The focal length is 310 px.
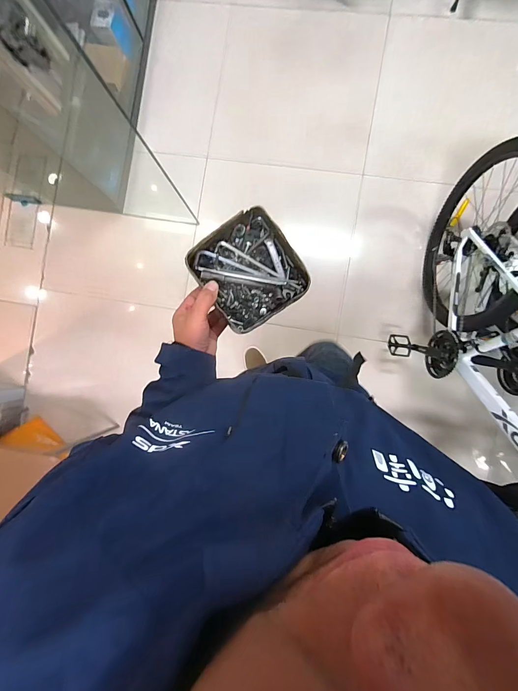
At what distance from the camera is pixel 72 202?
156.5 cm

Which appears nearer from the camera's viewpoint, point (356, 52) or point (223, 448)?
point (223, 448)

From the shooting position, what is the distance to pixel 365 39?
1.45m

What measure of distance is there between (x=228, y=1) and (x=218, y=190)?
0.87 metres

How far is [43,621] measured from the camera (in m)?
0.17

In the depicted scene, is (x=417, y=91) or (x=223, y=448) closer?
(x=223, y=448)

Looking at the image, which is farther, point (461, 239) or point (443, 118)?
point (443, 118)

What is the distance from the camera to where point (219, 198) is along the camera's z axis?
154.1 cm

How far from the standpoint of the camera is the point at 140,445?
285 mm

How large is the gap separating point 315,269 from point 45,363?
1.47 meters

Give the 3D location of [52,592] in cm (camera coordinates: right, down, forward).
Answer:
(-11.9, 14.2, 18.0)

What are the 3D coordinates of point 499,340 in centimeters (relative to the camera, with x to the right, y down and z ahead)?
(76.1, -1.5, 99.2)

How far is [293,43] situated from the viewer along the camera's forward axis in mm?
1506

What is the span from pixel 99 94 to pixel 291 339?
1.29 metres

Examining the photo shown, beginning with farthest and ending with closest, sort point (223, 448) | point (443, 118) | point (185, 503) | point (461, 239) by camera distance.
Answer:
point (443, 118), point (461, 239), point (223, 448), point (185, 503)

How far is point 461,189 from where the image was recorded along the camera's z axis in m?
1.25

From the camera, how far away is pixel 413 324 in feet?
4.79

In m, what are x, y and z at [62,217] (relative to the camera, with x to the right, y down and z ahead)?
(-0.995, -0.646, 1.586)

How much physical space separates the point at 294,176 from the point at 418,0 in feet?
3.01

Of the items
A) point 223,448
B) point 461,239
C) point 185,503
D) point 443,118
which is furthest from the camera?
point 443,118

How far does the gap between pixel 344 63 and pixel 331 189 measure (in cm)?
58.7

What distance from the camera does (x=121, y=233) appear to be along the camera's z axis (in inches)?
61.26

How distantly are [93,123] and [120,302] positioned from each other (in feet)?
2.58
